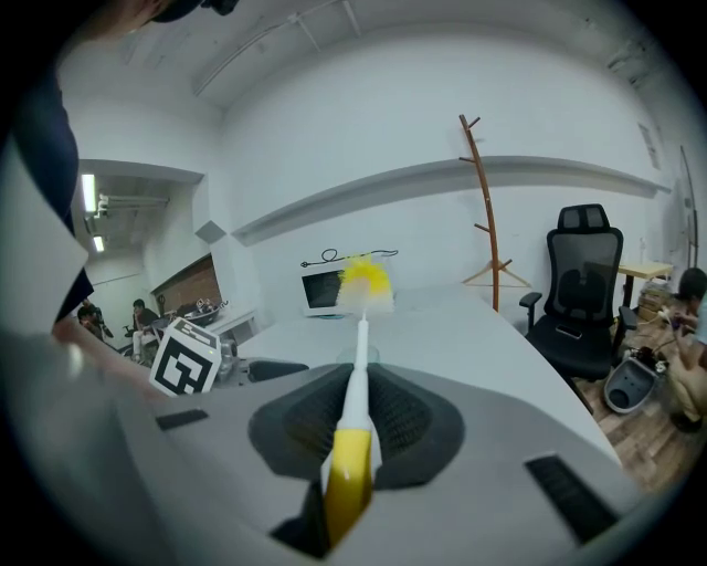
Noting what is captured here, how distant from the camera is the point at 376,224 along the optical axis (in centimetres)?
109.0

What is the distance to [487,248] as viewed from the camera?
3.015ft

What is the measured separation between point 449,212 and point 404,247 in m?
0.366

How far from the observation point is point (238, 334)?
1519 millimetres

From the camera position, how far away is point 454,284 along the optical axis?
0.898 meters

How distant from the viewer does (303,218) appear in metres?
1.225

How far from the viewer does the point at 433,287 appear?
3.016 feet

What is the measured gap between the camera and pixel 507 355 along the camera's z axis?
283 mm

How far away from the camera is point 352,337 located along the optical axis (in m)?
0.547

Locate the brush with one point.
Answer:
(357, 376)

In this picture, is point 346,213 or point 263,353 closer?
point 263,353

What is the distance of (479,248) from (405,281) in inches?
21.27

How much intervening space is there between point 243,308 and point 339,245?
1012 millimetres

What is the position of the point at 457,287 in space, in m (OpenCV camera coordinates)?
(0.542, 0.038, 0.831)

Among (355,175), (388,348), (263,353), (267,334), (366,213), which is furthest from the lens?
(366,213)

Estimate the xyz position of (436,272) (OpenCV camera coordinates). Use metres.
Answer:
(0.518, -0.056, 1.038)

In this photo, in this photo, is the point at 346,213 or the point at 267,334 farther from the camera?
the point at 346,213

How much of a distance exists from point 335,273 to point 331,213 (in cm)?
63.5
